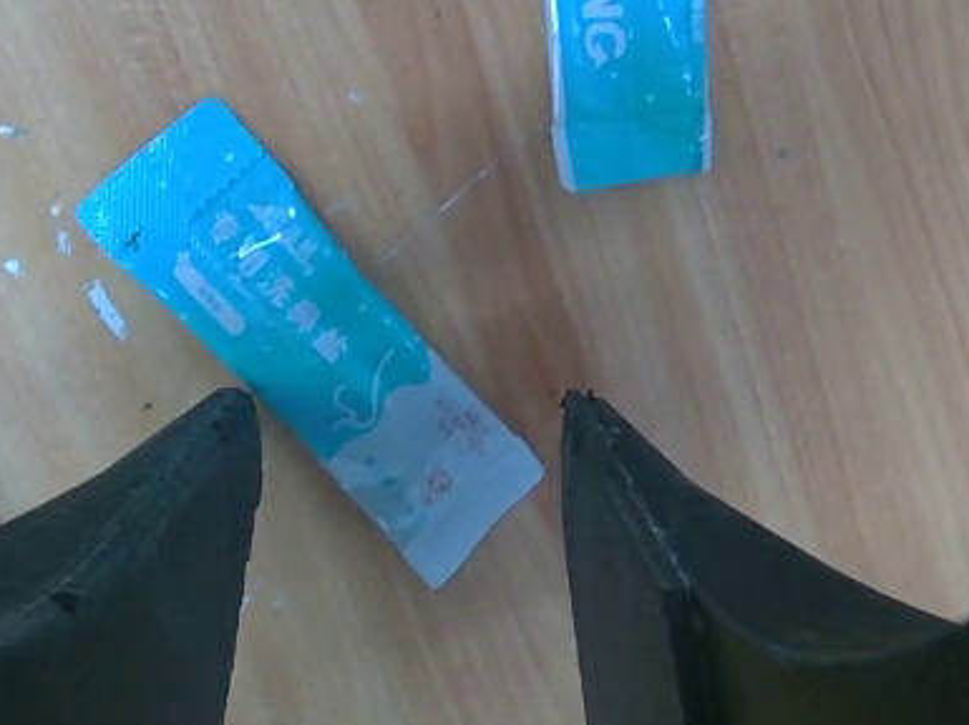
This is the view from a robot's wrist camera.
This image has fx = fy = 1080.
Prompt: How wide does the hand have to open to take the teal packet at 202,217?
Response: approx. 0.022 m

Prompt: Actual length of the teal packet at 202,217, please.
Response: approx. 0.075 m

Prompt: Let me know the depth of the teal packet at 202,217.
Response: approx. 0.144 m

